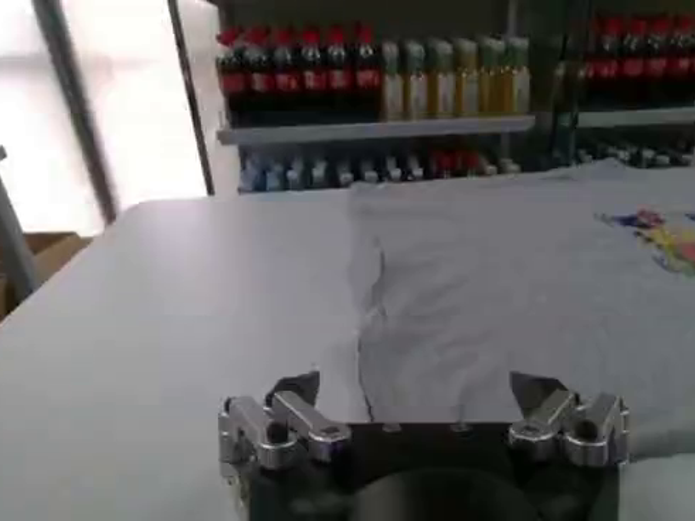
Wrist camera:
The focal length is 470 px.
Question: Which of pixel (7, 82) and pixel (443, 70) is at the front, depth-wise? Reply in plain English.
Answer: That's pixel (443, 70).

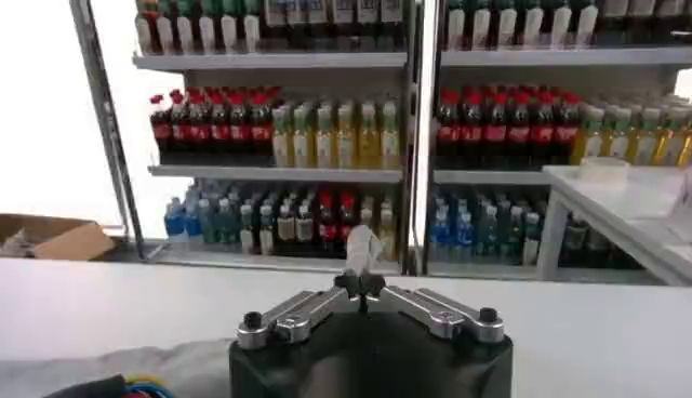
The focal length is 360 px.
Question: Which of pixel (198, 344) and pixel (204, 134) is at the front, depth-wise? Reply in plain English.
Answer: That's pixel (198, 344).

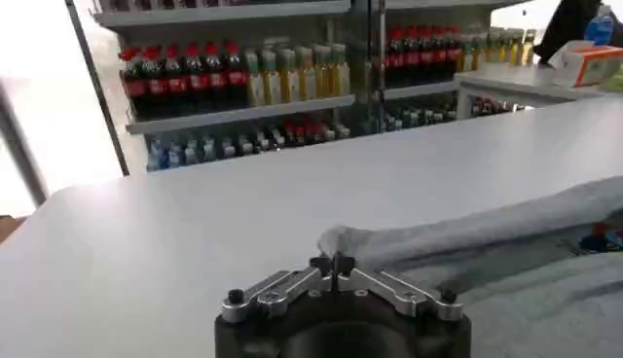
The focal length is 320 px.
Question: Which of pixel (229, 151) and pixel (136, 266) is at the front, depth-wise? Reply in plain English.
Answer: That's pixel (136, 266).

